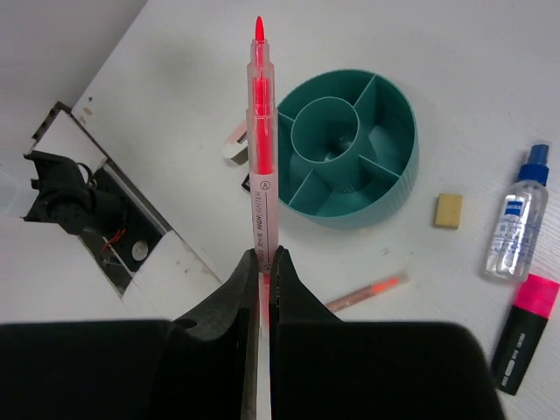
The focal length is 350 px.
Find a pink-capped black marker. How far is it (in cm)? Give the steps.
Location: (534, 302)
Edge pixels: (499, 389), (543, 278)
Span in the image = sqrt((543 - 499)^2 + (389 - 278)^2) = 119 px
Real span: about 10.3 cm
Depth = focal length * real span / span in the image = 350 * 10.3 / 119 = 30.3 cm
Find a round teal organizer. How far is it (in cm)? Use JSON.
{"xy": [374, 165], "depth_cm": 30.3}
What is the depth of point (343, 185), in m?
0.346
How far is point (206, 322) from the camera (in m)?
0.074
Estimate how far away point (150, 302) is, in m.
0.482
